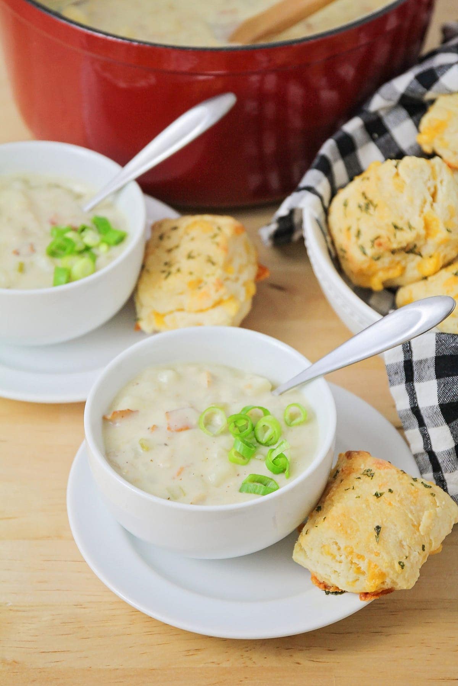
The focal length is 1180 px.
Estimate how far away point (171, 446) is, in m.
0.555
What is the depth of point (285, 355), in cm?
59.1
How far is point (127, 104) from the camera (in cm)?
70.1
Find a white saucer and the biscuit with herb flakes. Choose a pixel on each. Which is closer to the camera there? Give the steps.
White saucer: pixel (234, 580), depth ≈ 54.6 cm
Biscuit with herb flakes: pixel (195, 274), depth ≈ 66.0 cm
Depths: 54.6 < 66.0
Closer to the camera: white saucer
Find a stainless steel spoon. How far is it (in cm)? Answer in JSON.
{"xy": [168, 142], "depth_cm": 68.9}
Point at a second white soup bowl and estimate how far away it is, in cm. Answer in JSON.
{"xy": [208, 518], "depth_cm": 51.2}
